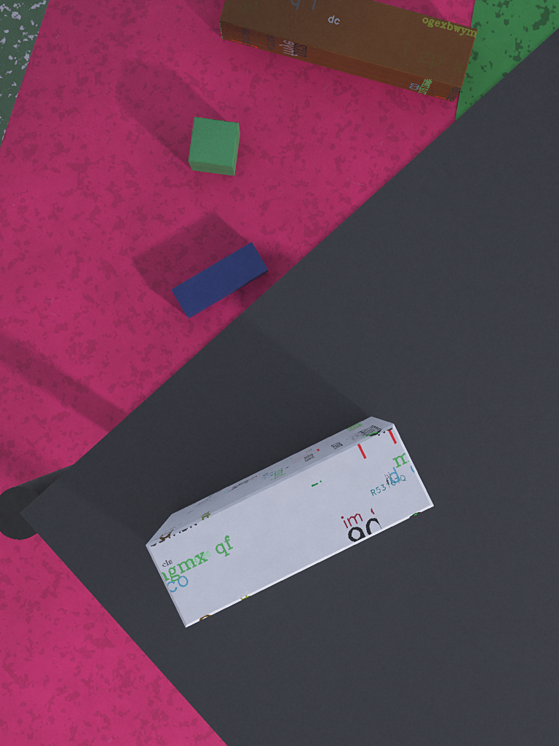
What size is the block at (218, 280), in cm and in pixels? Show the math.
True size ≈ 7.1 cm
Edge pixels: (180, 303), (260, 256)
Apparent size = √((260 − 180)² + (303 − 256)²) = 93 px
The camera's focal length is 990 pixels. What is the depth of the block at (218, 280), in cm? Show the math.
Distance from the camera = focal length × true size ÷ apparent size = 990 × 7.1 ÷ 93 = 75.6 cm
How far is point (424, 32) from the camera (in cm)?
74.3
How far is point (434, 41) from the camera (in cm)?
74.3
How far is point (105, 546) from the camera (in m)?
0.372
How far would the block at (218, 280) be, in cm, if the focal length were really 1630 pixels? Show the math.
Distance from the camera = focal length × true size ÷ apparent size = 1630 × 7.1 ÷ 93 = 124.4 cm
